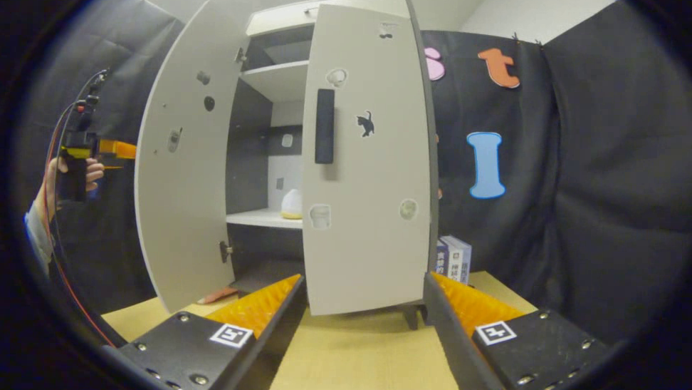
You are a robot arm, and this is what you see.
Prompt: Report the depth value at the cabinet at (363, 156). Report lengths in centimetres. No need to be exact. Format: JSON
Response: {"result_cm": 42}

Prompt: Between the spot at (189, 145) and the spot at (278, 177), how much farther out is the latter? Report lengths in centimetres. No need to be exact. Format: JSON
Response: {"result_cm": 44}

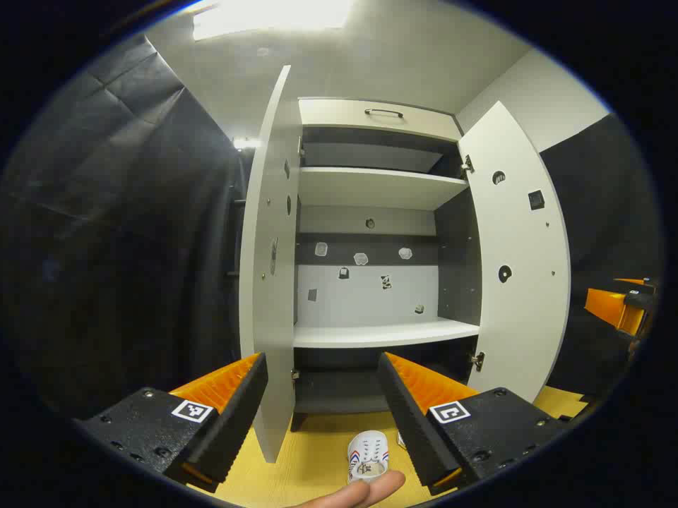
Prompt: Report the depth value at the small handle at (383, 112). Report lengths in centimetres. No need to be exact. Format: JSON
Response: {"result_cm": 56}

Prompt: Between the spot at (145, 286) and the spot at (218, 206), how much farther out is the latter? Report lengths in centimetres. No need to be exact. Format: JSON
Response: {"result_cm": 48}

